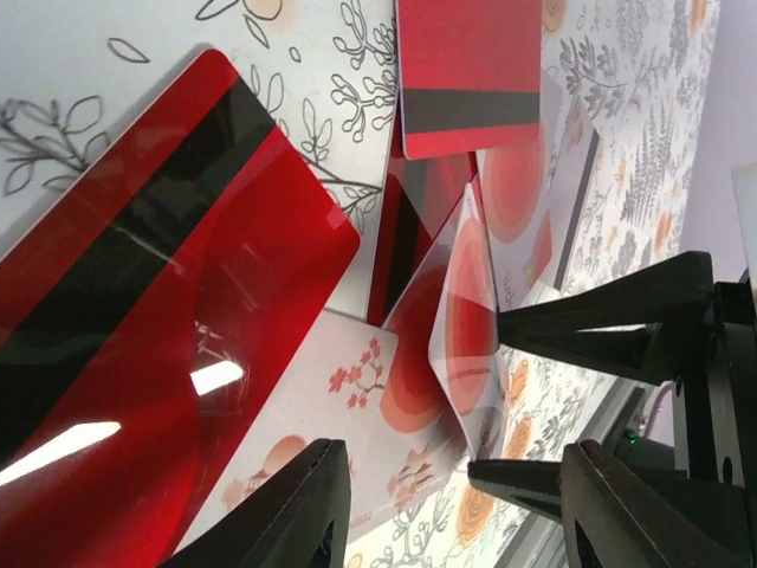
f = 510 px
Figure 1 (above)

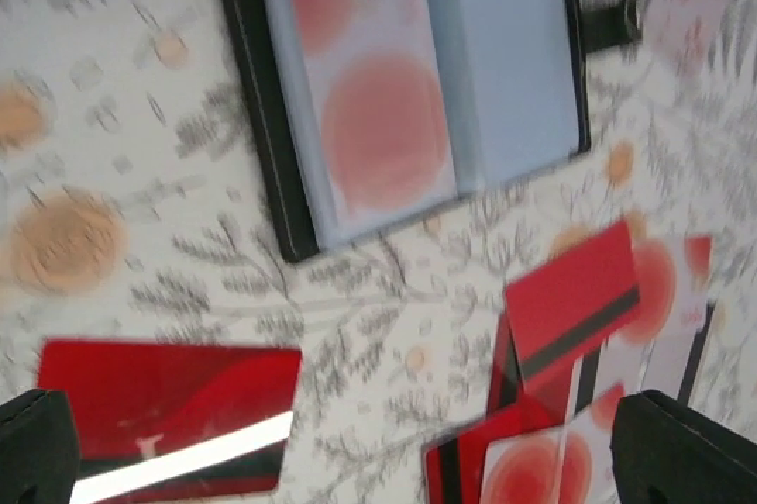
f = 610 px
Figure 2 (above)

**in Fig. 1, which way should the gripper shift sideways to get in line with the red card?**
left

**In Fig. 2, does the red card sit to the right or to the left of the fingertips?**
left

